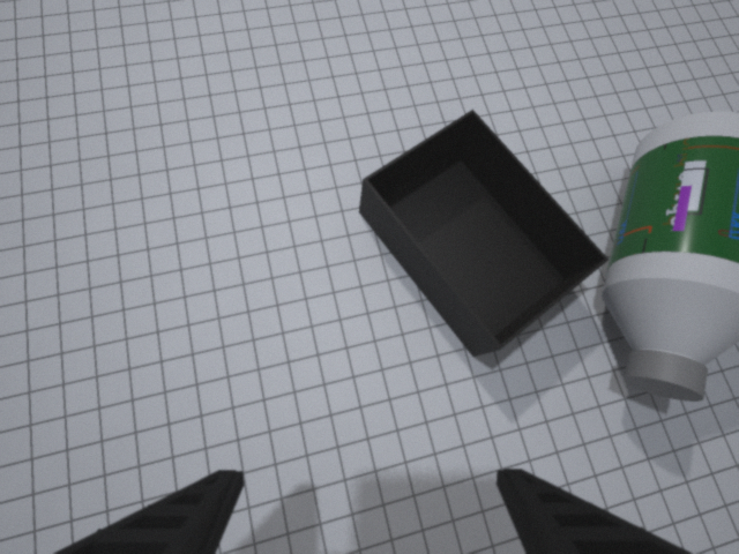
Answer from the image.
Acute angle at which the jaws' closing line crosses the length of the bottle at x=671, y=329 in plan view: 68°
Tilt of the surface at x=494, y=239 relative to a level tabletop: 0°
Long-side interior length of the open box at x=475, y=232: 0.099 m
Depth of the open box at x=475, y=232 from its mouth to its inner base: 0.037 m
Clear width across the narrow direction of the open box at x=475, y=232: 0.069 m
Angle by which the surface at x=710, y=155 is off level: 31°
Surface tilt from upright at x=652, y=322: 25°
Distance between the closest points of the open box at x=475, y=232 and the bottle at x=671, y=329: 0.008 m
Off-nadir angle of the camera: 16°
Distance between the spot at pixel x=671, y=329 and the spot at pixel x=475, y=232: 0.103 m
